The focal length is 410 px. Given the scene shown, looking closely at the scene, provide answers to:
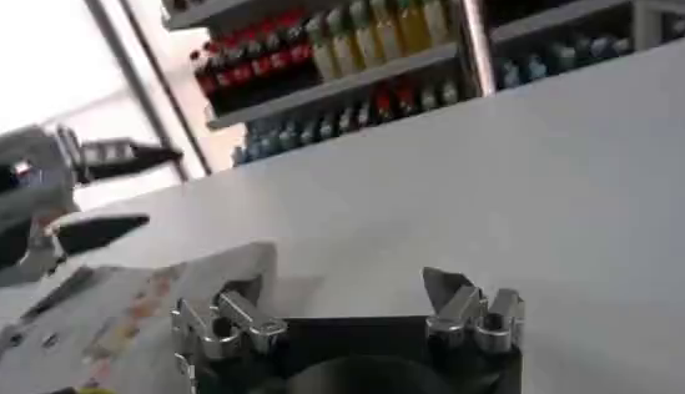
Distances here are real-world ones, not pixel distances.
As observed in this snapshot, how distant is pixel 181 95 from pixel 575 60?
179.1 cm

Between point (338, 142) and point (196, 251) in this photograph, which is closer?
point (196, 251)

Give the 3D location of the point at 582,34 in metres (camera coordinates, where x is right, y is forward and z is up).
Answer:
(0.748, 1.292, 0.508)

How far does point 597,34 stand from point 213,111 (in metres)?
1.27

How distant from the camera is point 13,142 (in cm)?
21.3

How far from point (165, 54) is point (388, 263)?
2.10 meters

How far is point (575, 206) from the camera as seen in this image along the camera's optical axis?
0.31m

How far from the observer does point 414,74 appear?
1434 mm

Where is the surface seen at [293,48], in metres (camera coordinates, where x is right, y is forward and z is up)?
(-0.158, 1.328, 0.481)

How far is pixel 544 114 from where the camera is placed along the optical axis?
1.508ft

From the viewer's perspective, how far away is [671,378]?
18.7 cm

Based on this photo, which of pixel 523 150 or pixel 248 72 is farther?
pixel 248 72

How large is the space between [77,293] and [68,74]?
2.25 metres

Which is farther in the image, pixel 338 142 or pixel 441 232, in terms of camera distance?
pixel 338 142

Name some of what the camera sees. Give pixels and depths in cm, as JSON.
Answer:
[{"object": "tabletop", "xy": [529, 193], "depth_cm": 34.2}, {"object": "shirt", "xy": [117, 318], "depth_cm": 38.0}]

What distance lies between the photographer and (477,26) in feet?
3.56

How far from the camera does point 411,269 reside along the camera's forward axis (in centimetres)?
30.9

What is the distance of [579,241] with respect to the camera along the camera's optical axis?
277 millimetres
